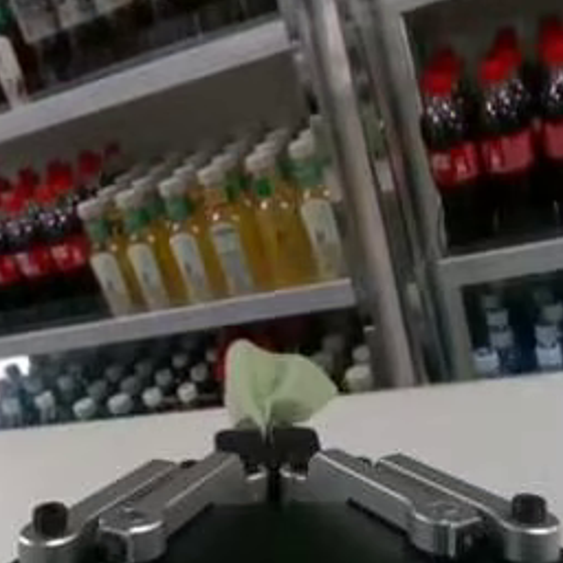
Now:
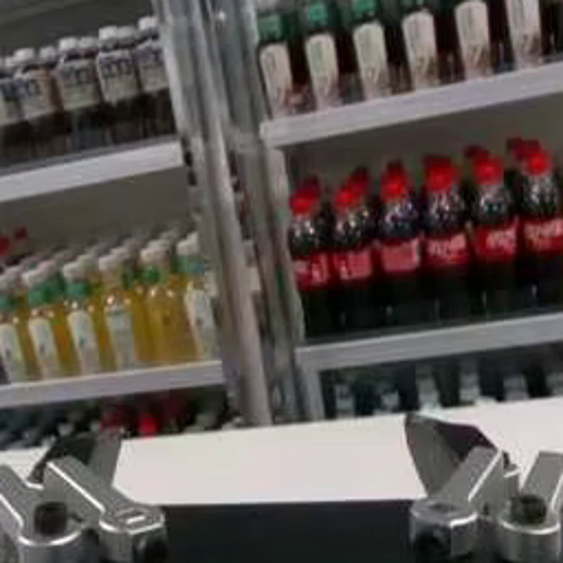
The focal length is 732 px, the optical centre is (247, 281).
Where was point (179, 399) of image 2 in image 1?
[302, 323]
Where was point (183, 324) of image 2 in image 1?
[302, 240]
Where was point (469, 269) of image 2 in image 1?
out of view
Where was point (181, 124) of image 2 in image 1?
out of view
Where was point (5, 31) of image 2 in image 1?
out of view
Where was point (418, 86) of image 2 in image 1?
out of view
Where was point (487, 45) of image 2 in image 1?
out of view
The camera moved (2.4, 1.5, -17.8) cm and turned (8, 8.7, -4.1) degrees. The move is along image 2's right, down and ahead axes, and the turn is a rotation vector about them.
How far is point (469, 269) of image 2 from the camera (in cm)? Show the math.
In image 1: out of view, so can't triangulate
Depth ~ 111.0 cm
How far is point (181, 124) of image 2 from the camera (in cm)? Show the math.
In image 1: out of view, so can't triangulate
Depth ~ 103.9 cm
